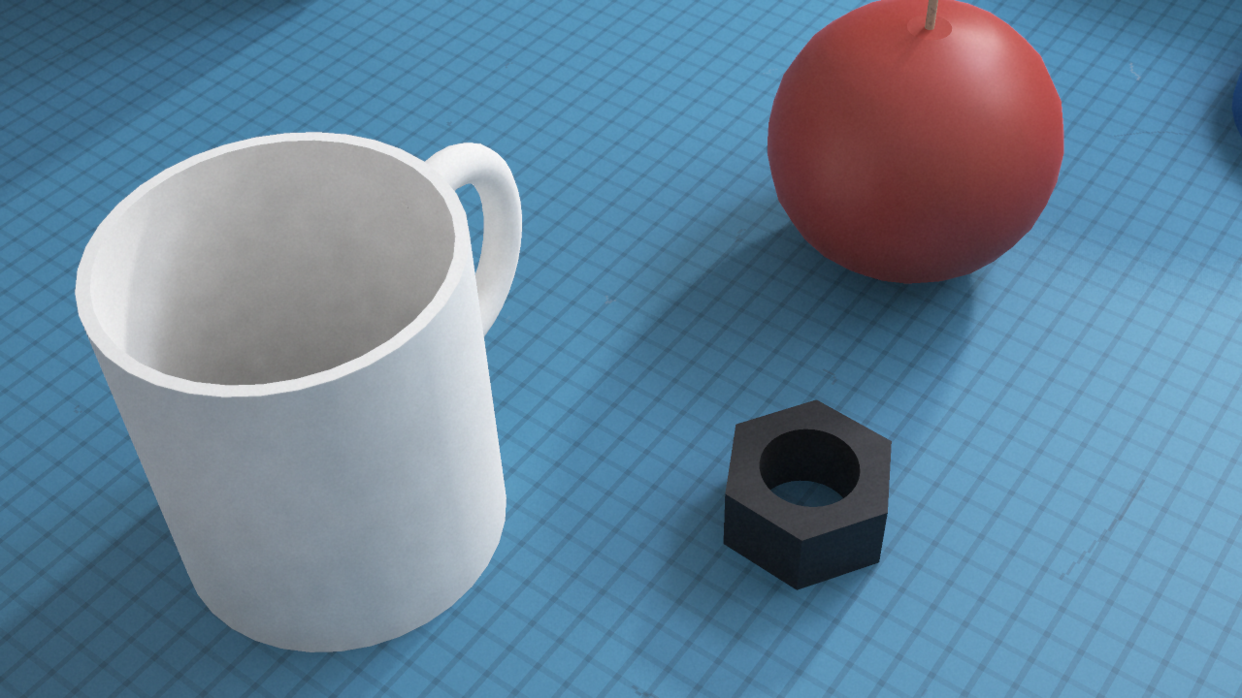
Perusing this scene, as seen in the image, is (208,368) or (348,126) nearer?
(208,368)

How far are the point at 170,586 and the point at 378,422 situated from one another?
99mm

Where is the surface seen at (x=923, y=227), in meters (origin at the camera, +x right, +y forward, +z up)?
(0.079, 0.378, 0.032)

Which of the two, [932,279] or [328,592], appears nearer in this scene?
[328,592]

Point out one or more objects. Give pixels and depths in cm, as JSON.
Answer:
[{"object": "mug", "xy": [343, 451], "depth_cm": 29.4}]

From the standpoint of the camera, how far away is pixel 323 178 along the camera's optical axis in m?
0.34

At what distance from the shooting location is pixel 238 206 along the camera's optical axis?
340 millimetres

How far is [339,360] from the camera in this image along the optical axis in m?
0.38

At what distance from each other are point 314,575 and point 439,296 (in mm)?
73

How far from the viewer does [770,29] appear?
51.5cm

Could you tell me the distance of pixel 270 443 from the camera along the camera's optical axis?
28.7 cm

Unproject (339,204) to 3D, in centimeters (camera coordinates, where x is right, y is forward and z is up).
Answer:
(-6.7, 34.5, 3.5)

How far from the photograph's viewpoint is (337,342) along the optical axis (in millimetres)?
379

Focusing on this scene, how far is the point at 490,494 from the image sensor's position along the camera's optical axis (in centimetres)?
34.7

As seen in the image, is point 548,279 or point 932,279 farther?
point 548,279

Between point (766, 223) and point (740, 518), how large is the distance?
0.13 meters

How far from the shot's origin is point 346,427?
0.29 metres

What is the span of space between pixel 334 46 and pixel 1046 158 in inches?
10.23
